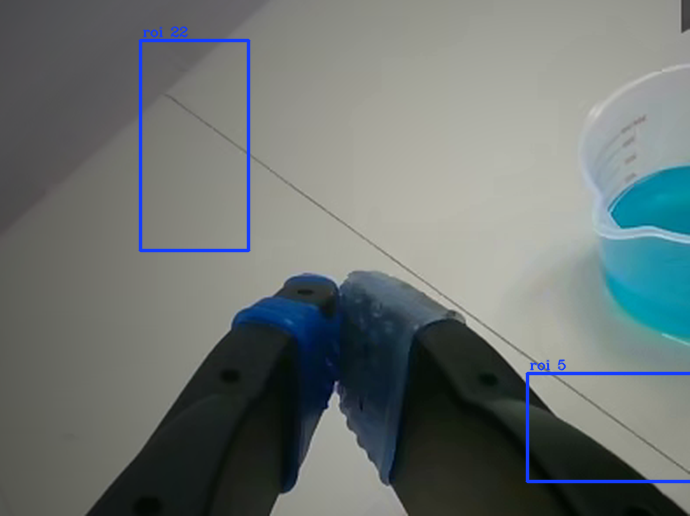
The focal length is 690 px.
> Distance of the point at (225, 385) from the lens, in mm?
79 millimeters
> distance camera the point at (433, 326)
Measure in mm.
90 millimeters
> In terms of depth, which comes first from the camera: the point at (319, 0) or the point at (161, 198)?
the point at (161, 198)
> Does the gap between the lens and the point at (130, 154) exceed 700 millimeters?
no
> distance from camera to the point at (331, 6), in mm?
530 millimeters
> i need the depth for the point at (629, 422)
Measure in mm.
301 millimeters
